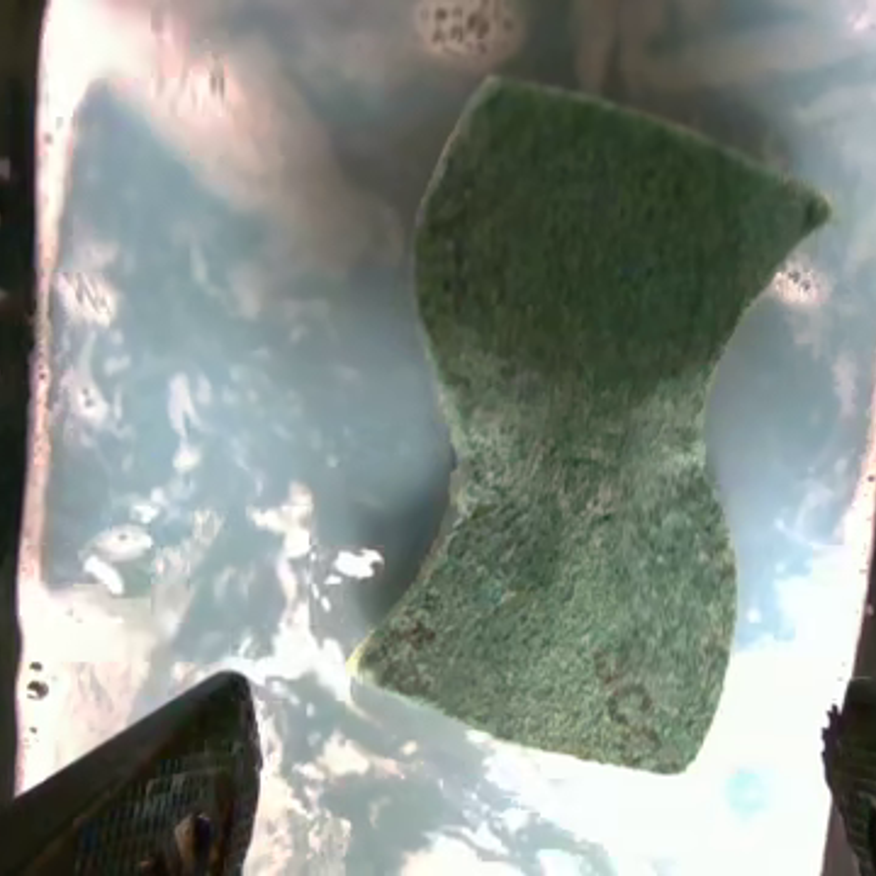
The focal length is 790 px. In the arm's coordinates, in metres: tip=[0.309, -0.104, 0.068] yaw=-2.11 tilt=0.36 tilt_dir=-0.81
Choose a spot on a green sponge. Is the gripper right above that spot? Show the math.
Green sponge: pixel (607, 232)
Spot straight below the gripper: (516, 600)
Gap right in the picture ≈ 0.014 m
Gap up in the picture ≈ 0.063 m
Picture right, in the arm's axes = (cos(yaw), sin(yaw)) = (cos(-2.11), sin(-2.11)) = (-0.513, -0.858)
Picture up, in the arm's axes = (-sin(yaw), cos(yaw)) = (0.858, -0.513)
Move = gap right × picture right + gap up × picture up = 0.014 × (-0.513, -0.858) + 0.063 × (0.858, -0.513) = (0.047, -0.044) m
New position = tip + move = (0.309, -0.104) + (0.047, -0.044) = (0.356, -0.148) m
Length of the move = √(0.047² + (-0.044)²) = 0.064 m
Lined up (within 0.02 m)? 0.064 ≥ 0.02, so no
